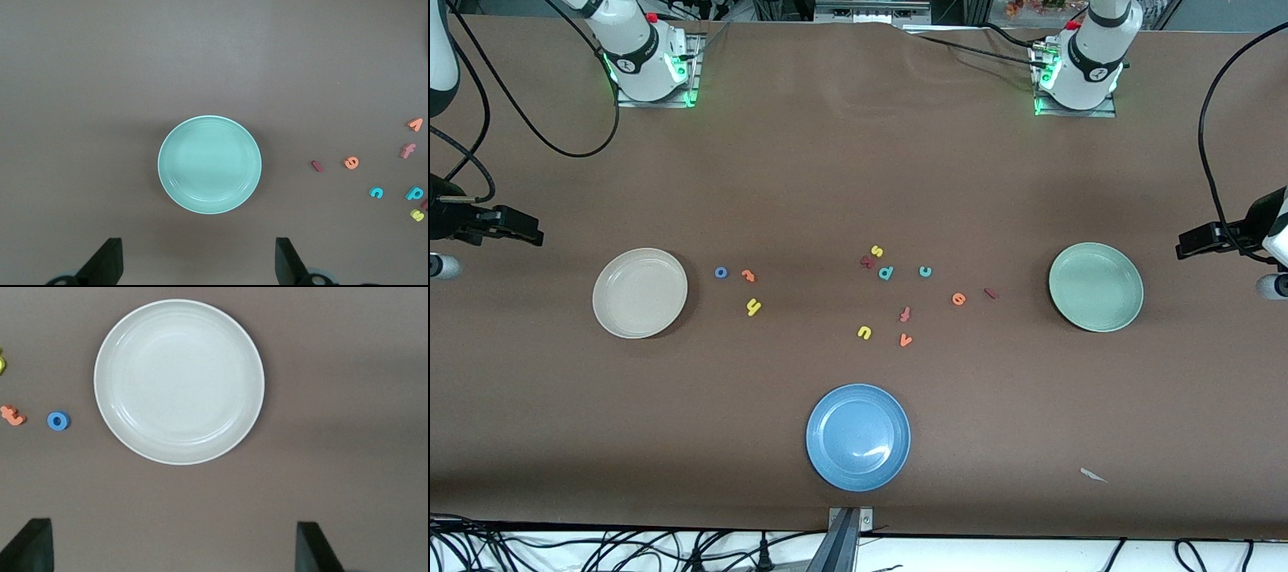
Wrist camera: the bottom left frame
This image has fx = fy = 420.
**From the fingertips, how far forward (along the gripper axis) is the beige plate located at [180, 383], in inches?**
roughly 13.5 inches

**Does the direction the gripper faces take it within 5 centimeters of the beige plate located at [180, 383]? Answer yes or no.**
yes

